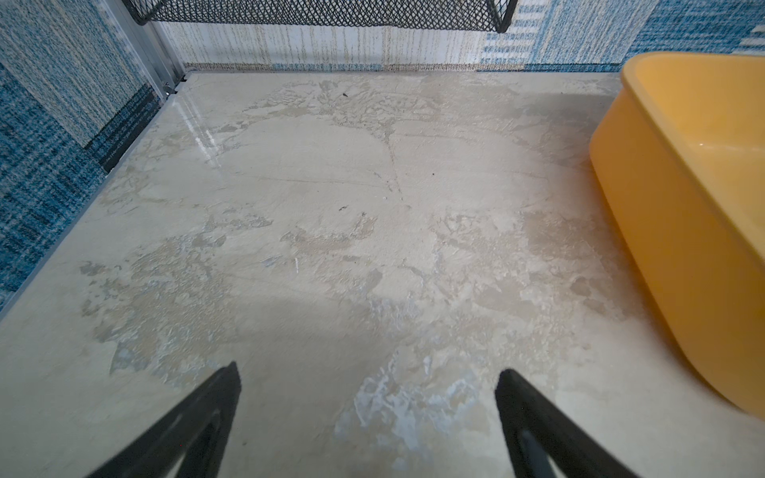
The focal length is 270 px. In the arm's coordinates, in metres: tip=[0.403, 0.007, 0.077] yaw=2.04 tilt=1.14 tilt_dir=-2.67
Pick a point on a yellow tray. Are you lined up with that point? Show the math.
Yellow tray: at (678, 140)
Going straight down, the gripper lands at: (372, 407)
Offset right in the image ≈ 0.175 m
Offset up in the image ≈ 0.111 m
Image right, in the arm's axes = (cos(yaw), sin(yaw)) = (cos(2.04), sin(2.04)) = (-0.452, 0.892)
Image up, in the arm's axes = (-sin(yaw), cos(yaw)) = (-0.892, -0.452)
Move = offset right × image right + offset up × image up = 0.175 × (-0.452, 0.892) + 0.111 × (-0.892, -0.452) = (-0.178, 0.106) m
New position = tip + move = (0.403, 0.007) + (-0.178, 0.106) = (0.225, 0.113) m
Length of the move = √((-0.178)² + 0.106²) = 0.207 m
Lined up (within 0.02 m)? 0.207 ≥ 0.02, so no
